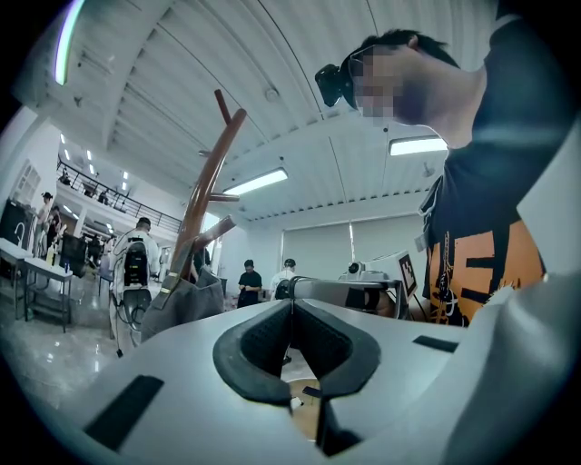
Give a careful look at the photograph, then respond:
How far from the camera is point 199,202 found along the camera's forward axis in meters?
0.215

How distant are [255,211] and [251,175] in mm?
1466

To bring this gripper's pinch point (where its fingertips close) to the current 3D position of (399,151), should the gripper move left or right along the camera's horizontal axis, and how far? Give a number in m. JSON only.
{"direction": "right", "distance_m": 1.217}

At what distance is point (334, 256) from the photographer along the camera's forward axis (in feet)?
10.130

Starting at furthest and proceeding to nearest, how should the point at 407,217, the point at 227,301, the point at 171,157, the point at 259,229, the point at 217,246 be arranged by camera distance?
the point at 217,246 → the point at 259,229 → the point at 227,301 → the point at 407,217 → the point at 171,157

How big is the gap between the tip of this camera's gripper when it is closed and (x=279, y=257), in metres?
3.548

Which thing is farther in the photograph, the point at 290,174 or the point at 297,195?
the point at 297,195

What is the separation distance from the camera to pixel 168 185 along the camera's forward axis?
86.24 inches

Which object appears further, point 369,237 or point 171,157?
point 369,237

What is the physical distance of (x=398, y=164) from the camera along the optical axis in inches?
69.47

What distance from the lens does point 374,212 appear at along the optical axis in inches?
108.58

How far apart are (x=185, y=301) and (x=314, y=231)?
11.084 feet

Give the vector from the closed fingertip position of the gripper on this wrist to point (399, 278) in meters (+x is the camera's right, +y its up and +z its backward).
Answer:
(0.136, -0.010, -0.038)

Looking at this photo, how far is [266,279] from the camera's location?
358.5 centimetres

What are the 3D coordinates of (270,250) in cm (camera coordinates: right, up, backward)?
(-58.5, -54.5, -375.1)

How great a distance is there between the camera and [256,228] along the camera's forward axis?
4.123 m

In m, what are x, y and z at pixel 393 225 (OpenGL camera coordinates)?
(2.293, 0.111, -2.653)

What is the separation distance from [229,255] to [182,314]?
4.803 metres

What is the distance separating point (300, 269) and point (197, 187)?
3.346 metres

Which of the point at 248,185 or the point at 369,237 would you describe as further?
the point at 369,237

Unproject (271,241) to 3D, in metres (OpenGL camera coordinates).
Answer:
(-0.538, -0.294, -3.791)

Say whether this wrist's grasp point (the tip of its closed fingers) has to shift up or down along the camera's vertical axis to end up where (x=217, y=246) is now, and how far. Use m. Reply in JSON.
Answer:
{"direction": "down", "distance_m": 0.541}

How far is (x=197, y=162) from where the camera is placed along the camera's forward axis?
1922 mm

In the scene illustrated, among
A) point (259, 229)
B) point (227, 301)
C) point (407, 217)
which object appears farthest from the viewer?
point (259, 229)

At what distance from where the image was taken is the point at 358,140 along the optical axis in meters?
1.514

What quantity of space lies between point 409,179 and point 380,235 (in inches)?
52.23

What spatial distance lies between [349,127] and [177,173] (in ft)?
10.001
